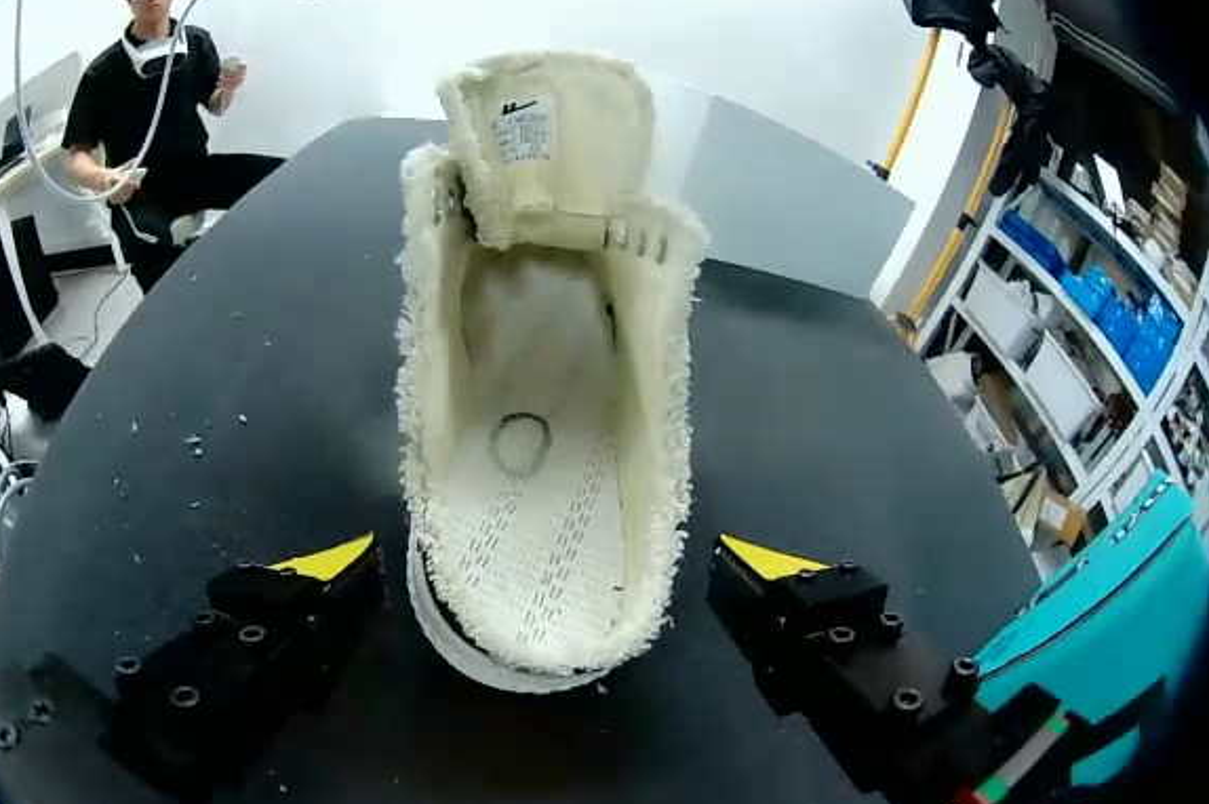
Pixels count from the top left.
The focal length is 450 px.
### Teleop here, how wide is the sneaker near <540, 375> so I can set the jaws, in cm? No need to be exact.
Probably around 8cm.

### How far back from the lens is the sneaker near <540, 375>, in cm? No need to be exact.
The sneaker near <540, 375> sits about 19cm away.

